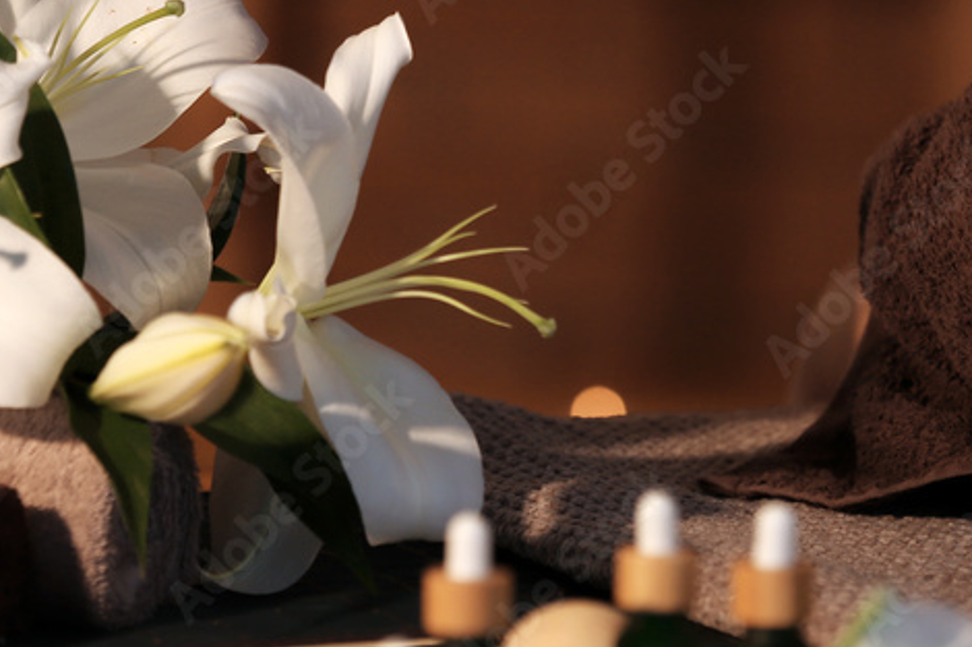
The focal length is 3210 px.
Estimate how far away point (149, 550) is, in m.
0.963
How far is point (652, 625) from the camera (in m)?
0.792
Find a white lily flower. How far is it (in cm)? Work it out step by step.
Pixel: (305, 304)
Edge pixels: (342, 44), (379, 540)
Apparent size = √((379 − 342)² + (540 − 44)²) = 497 px
True size ≈ 15.0 cm
Depth = focal length × true size ÷ apparent size = 3210 × 15.0 ÷ 497 = 96.9 cm
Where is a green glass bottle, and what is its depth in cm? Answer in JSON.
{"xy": [656, 617], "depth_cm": 79.1}
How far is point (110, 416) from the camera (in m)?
0.945
